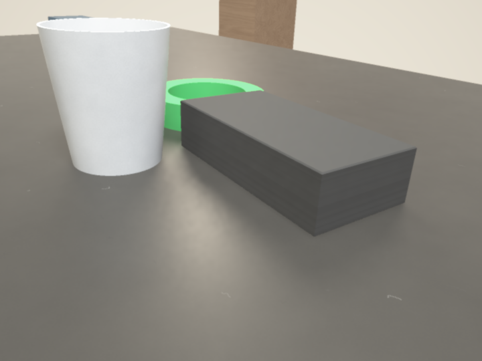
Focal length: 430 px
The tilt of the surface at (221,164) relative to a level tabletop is 90 deg.
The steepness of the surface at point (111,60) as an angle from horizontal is 85 deg.
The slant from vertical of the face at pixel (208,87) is 0 deg.
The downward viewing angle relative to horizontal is 25 deg.
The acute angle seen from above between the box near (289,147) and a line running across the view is 56 deg.
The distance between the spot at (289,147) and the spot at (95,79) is 123 mm.
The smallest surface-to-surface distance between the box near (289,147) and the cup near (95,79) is 16 mm.
